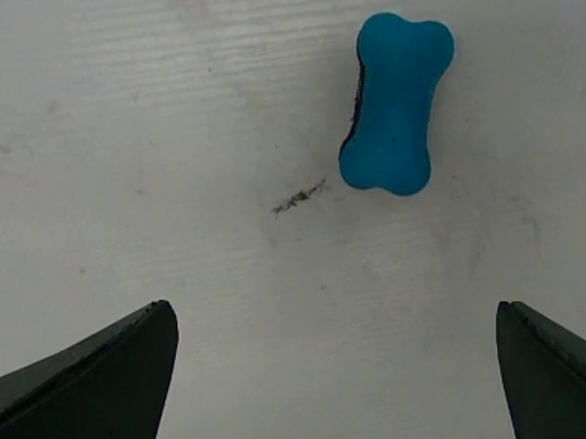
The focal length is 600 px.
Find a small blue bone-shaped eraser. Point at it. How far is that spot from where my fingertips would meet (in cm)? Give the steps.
Where the fingertips would meet: at (337, 316), depth ≈ 14.9 cm
Small blue bone-shaped eraser: at (403, 55), depth ≈ 23.9 cm
Ahead = object depth - fingertip depth = 23.9 - 14.9 = 9.0 cm
Right of the fingertips ≈ 2.3 cm
Down from the fingertips ≈ -9.3 cm
Total distance = sqrt(ahead^2 + right^2 + down^2) = sqrt(9.0^2 + 2.3^2 + (-9.3)^2) = 13.1 cm
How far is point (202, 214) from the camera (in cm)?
27.7
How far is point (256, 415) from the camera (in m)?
0.307
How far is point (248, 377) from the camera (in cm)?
30.1
